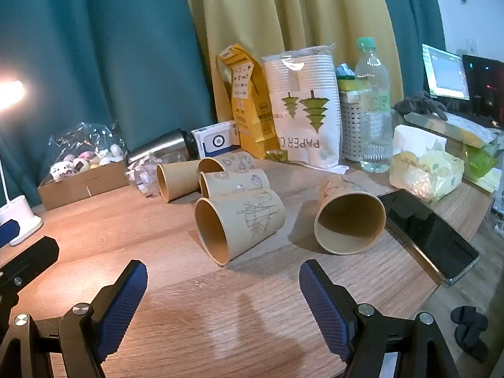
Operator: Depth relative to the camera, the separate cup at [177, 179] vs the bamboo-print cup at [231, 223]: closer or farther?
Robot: farther
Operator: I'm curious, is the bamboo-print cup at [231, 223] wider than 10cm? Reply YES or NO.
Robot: NO
